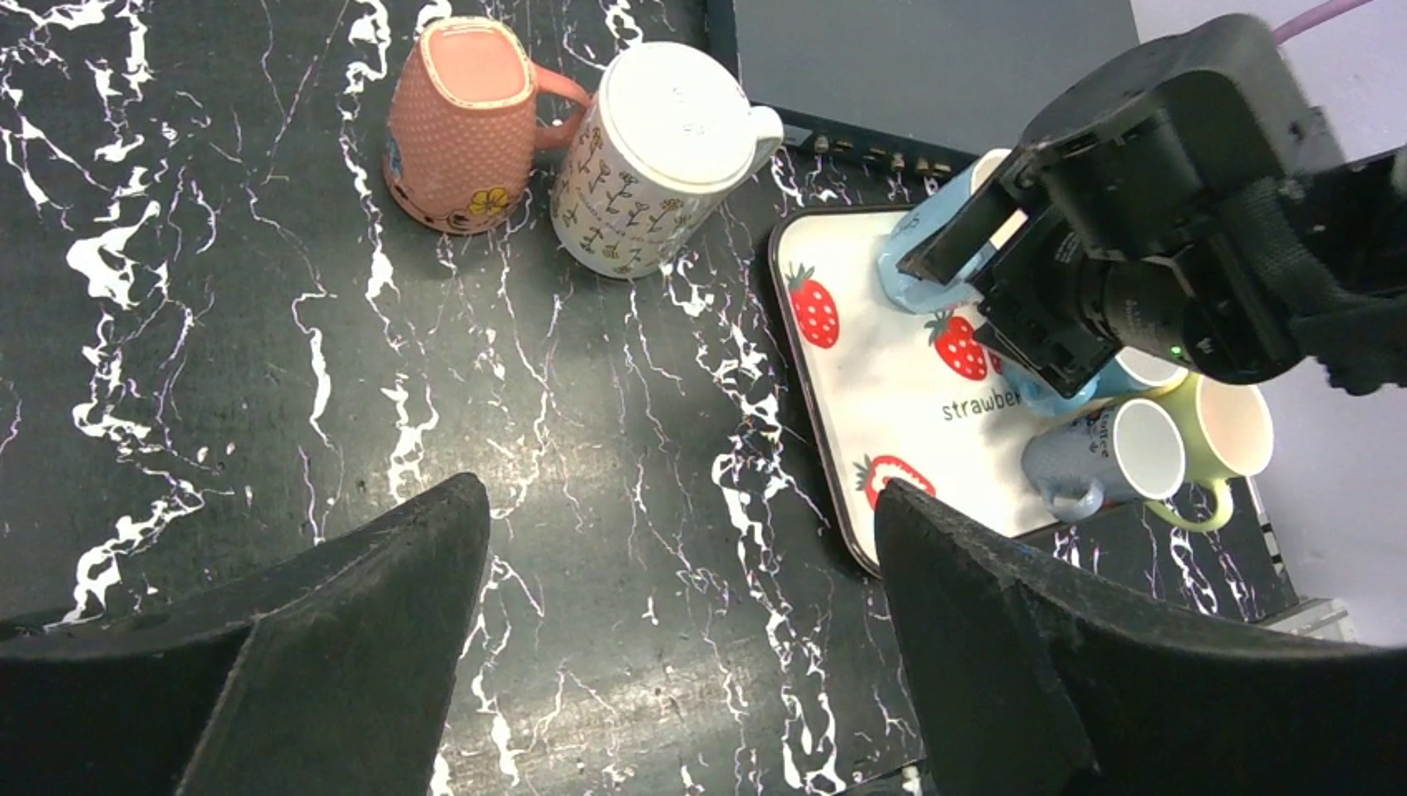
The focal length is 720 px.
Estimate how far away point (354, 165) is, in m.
0.407
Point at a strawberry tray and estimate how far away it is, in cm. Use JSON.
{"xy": [921, 422], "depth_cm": 52.1}
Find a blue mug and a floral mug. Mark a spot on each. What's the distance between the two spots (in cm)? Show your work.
Blue mug: at (1110, 456), depth: about 47.0 cm
Floral mug: at (467, 136), depth: about 34.5 cm
Gap in the image plane: about 41.8 cm
Depth gap = 47.0 - 34.5 = 12.5 cm
Total distance = sqrt(gap in the image plane^2 + depth gap^2) = sqrt(41.8^2 + 12.5^2) = 43.6 cm
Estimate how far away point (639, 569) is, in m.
0.418
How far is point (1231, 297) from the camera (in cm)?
24.3
